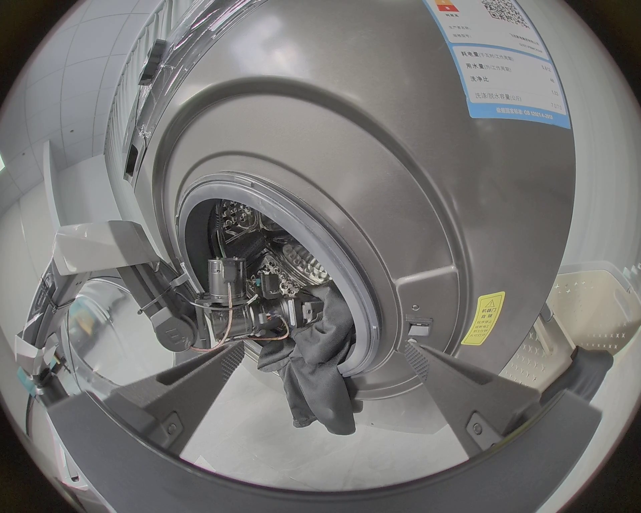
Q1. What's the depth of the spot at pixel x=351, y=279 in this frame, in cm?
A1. roughly 12.1 cm

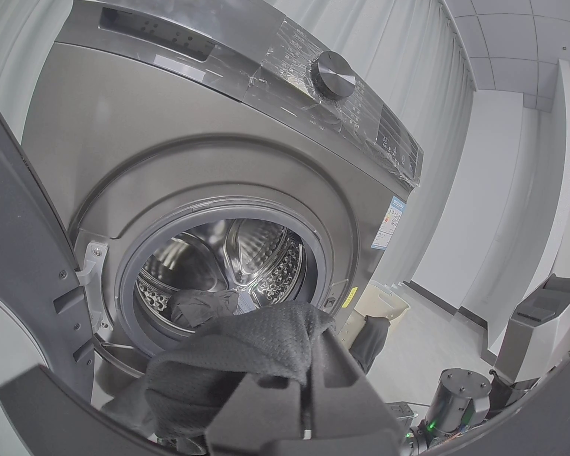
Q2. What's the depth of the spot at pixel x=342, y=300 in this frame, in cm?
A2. roughly 38.6 cm

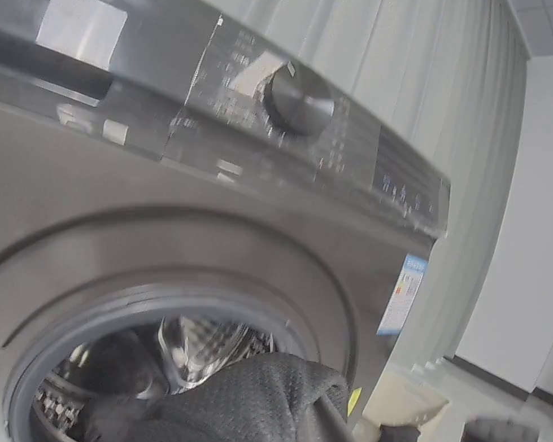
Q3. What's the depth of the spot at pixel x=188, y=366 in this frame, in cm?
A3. roughly 56.5 cm

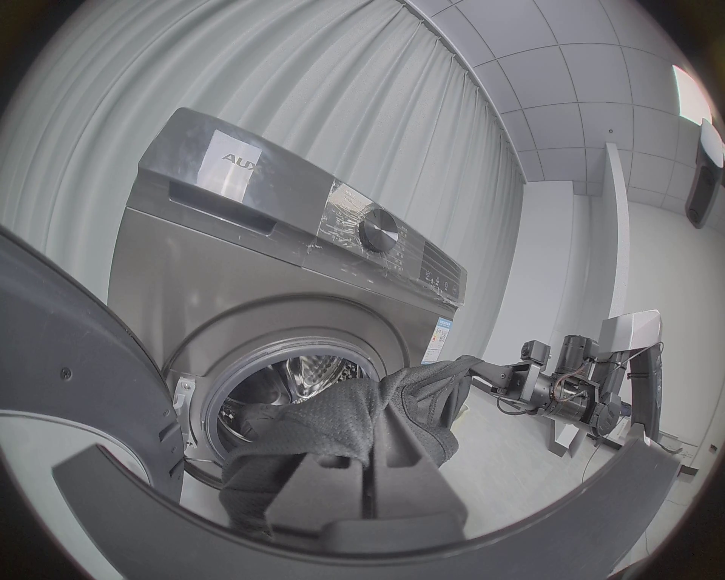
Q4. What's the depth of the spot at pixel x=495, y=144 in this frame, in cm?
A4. roughly 151.4 cm

